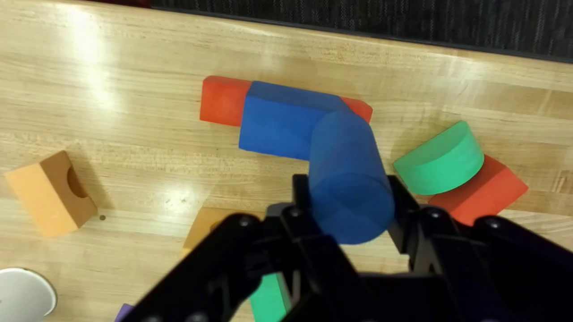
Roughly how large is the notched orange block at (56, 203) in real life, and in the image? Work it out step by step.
True span ≈ 7.6 cm
Edges: (34, 162), (72, 231)
Span in pixels = √((72 - 34)² + (231 - 162)²) = 79 px
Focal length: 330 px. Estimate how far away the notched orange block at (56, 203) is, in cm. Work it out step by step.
Distance = focal length · true span / span in pixels = 330 · 7.6 / 79 = 31.7 cm
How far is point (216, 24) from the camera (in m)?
0.298
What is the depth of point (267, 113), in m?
0.211
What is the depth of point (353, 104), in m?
0.291
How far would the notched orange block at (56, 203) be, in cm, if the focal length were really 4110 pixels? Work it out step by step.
Distance = focal length · true span / span in pixels = 4110 · 7.6 / 79 = 395.4 cm
